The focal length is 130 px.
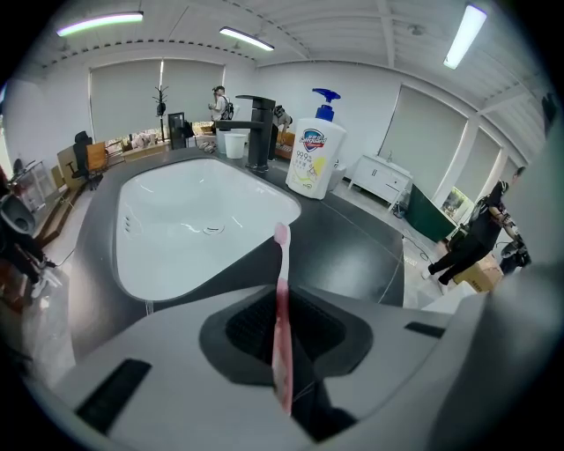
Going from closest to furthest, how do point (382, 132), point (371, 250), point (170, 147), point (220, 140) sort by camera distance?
point (371, 250) → point (220, 140) → point (382, 132) → point (170, 147)

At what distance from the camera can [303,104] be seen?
267.4cm

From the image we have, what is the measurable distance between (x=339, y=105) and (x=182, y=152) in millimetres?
3439

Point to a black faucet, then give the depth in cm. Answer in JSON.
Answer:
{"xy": [256, 130], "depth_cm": 28.9}

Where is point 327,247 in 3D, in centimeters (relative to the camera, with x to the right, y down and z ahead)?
(6.3, 3.6, 17.6)

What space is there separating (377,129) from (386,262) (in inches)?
133.90

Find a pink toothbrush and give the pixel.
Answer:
(282, 290)

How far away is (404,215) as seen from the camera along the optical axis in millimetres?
2113

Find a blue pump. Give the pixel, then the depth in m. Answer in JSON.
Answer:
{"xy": [325, 113], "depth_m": 0.184}

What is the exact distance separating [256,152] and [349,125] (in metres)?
3.264

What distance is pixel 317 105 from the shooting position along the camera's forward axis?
2.519 meters

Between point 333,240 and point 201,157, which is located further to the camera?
point 201,157

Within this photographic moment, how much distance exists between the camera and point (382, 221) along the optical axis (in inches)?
10.18

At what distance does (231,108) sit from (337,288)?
378.4 centimetres

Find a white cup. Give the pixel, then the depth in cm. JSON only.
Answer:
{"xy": [235, 144], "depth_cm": 38.5}

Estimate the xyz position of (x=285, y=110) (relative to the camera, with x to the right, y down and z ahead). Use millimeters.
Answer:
(120, -3048, 2990)

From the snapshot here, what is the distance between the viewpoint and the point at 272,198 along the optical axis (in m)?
0.278

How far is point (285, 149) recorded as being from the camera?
2.964 metres

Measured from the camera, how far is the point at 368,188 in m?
2.354

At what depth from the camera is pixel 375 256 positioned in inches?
6.84

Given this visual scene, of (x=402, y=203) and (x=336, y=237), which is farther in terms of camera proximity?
(x=402, y=203)
